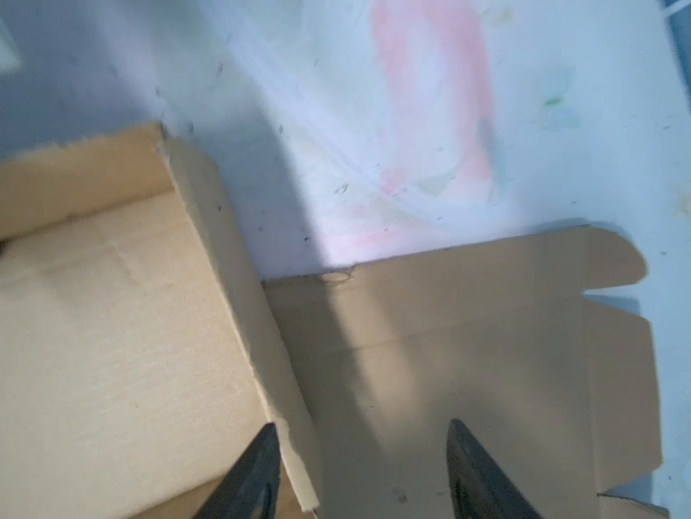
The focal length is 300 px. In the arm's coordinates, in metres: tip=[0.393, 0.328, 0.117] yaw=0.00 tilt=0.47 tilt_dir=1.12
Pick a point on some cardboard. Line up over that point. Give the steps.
Cardboard: pixel (469, 333)
Where the gripper would land: (323, 345)
Error right in the image ~ 0.104 m
Error up in the image ~ 0.001 m
Image right, in the arm's axes = (cos(yaw), sin(yaw)) = (cos(0.00), sin(0.00)) = (1.000, 0.000)
Image up, in the arm's axes = (-sin(yaw), cos(yaw)) = (0.000, 1.000)
Move = error right * image right + error up * image up = 0.104 * (1.000, 0.000) + 0.001 * (0.000, 1.000) = (0.104, 0.001) m
New position = tip + move = (0.393, 0.328) + (0.104, 0.001) = (0.497, 0.329) m
Length of the move = sqrt(0.104**2 + 0.001**2) = 0.104 m
Lined up to begin with (within 0.02 m)? 0.104 >= 0.02, so no
